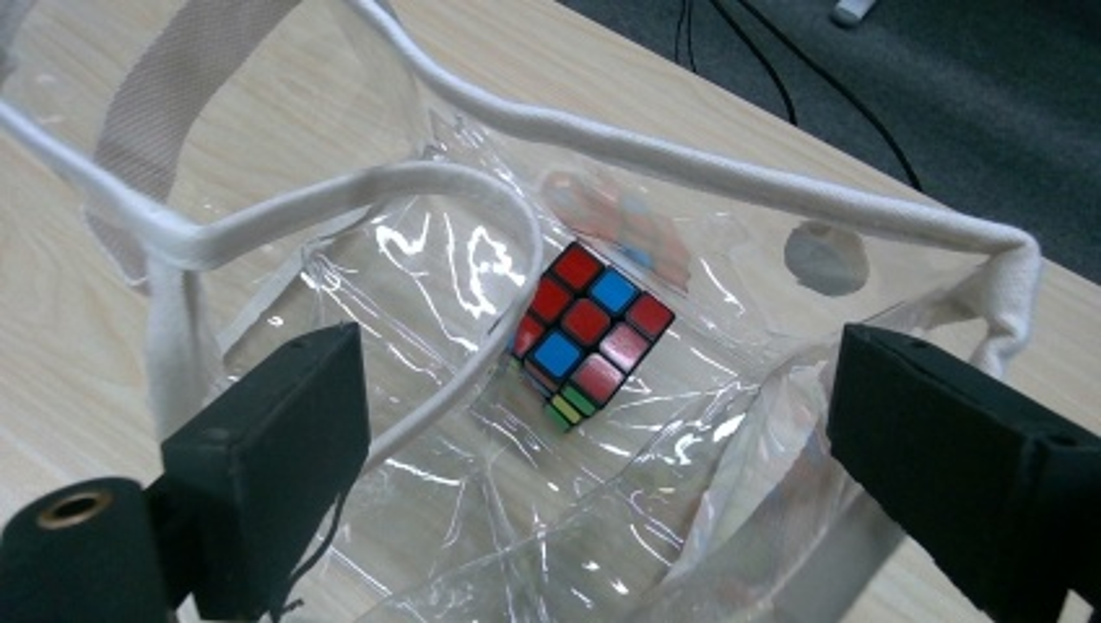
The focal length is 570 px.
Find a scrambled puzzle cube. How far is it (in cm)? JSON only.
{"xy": [593, 323], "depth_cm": 23.8}
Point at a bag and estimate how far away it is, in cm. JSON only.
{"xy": [281, 149], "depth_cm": 34.0}
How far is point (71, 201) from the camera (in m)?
0.315
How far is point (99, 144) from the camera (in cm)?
16.6
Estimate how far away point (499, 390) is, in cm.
28.3
